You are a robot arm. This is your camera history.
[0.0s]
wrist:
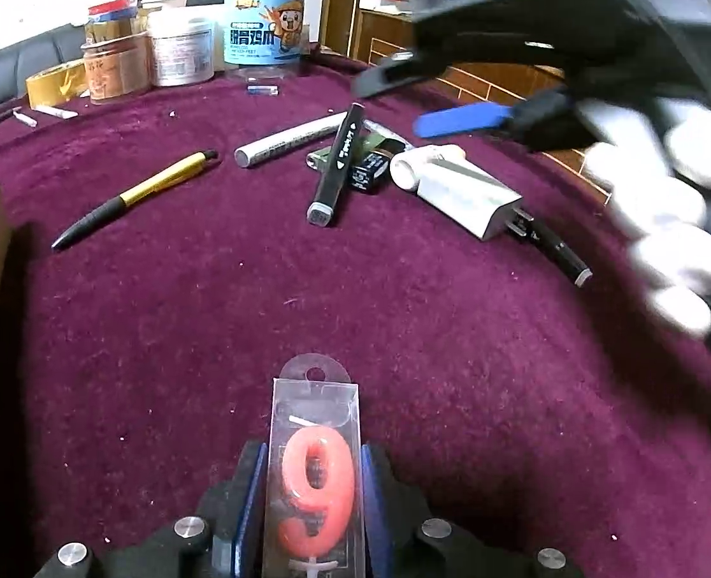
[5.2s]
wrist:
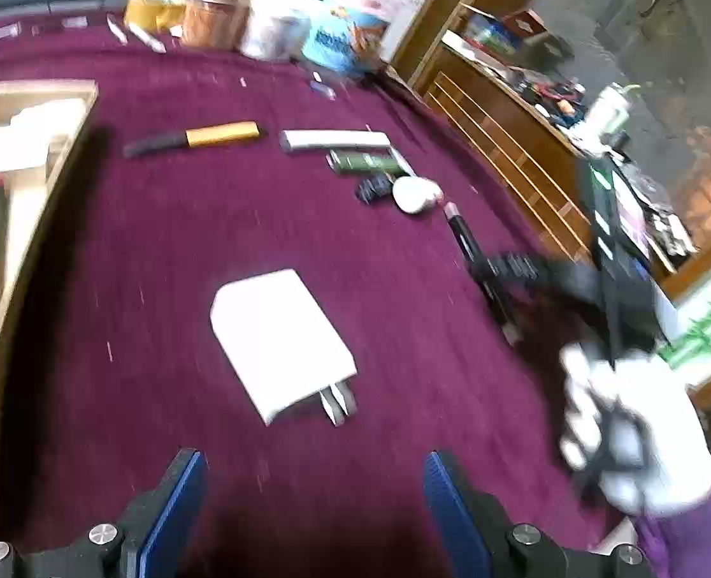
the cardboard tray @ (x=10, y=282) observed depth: 11.0 cm
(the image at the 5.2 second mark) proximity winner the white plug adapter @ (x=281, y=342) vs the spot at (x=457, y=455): The white plug adapter @ (x=281, y=342)
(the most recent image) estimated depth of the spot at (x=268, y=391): 14.9 cm
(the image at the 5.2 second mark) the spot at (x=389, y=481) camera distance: 17.5 cm
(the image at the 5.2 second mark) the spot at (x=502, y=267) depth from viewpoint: 24.5 cm
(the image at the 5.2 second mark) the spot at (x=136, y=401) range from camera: 14.2 cm
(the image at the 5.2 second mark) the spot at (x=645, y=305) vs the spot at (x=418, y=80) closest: The spot at (x=645, y=305)
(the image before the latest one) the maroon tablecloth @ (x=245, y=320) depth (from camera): 15.8 cm
